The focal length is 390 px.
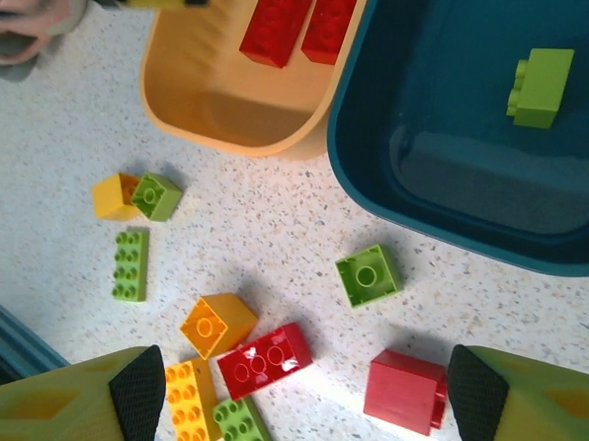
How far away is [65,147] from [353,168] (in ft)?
1.173

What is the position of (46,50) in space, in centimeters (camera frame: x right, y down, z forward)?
(-29.8, -20.5, 46.6)

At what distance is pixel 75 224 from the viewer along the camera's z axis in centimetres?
41.1

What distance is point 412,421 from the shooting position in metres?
0.212

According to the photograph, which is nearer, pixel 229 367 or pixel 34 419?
pixel 34 419

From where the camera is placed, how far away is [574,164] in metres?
0.211

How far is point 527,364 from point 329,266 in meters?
0.201

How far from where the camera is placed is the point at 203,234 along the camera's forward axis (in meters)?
0.331

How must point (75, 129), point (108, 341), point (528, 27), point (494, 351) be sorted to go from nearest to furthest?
point (494, 351), point (528, 27), point (108, 341), point (75, 129)

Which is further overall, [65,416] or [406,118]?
[406,118]

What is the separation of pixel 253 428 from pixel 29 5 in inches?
17.71

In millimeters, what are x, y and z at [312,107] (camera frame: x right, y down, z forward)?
(14, -85, 289)

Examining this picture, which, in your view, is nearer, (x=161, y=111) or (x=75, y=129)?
(x=161, y=111)

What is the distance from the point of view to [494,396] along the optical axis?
0.071m

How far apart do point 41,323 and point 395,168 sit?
0.411 metres

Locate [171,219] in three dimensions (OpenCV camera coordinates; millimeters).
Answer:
(-110, -1, 349)

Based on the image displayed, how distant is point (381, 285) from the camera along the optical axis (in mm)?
241

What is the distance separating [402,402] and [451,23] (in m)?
0.237

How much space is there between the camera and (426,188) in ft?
0.808

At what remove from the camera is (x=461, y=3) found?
24.7cm

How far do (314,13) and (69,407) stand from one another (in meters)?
0.276

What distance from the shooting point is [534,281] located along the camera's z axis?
218mm

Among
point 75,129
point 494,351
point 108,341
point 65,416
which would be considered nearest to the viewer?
point 65,416
